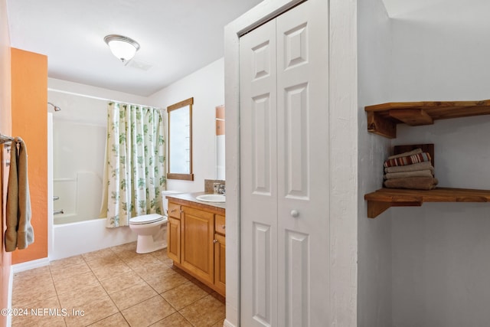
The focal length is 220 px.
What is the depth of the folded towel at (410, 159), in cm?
118.2
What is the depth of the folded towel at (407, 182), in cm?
113.2
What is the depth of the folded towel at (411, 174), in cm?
114.8
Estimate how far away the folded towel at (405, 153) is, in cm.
119.7
